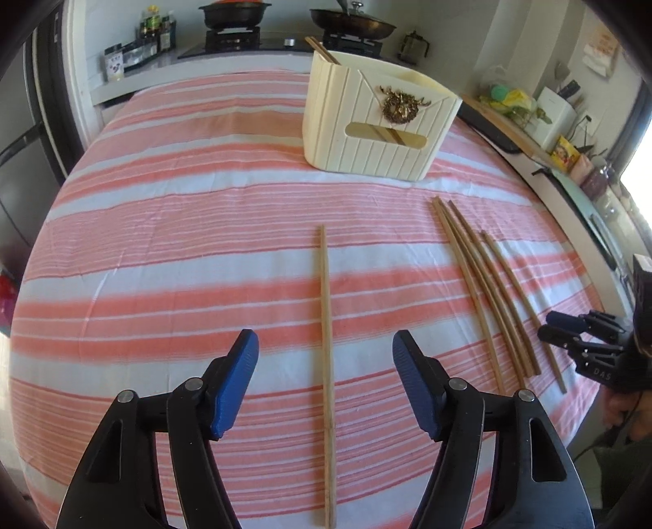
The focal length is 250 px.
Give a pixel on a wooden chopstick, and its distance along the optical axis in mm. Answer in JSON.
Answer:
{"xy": [326, 325], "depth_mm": 172}

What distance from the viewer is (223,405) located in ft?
0.23

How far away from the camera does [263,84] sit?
42.5 cm

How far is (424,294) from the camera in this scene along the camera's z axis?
20.1 cm

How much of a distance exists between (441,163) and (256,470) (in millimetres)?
429

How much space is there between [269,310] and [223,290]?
37 mm

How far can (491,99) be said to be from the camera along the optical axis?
0.62m

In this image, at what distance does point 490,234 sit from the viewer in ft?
0.90

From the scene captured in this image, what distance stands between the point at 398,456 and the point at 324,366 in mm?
82

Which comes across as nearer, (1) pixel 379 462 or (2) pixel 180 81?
(1) pixel 379 462

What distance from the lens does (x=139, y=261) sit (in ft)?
0.55

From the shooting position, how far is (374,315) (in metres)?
0.18

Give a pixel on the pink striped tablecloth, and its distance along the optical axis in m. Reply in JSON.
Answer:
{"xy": [183, 243], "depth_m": 0.186}

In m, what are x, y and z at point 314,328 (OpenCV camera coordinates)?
(-0.006, 0.041, 0.170)

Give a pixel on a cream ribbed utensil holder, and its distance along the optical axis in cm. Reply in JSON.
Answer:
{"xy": [378, 121], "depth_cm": 22.0}

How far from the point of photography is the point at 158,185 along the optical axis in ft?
0.71

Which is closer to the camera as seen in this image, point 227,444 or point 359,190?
point 227,444

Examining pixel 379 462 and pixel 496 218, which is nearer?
pixel 379 462

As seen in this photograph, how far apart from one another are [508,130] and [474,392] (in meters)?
0.66

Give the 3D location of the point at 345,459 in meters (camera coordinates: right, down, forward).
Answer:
(0.014, 0.117, 0.123)
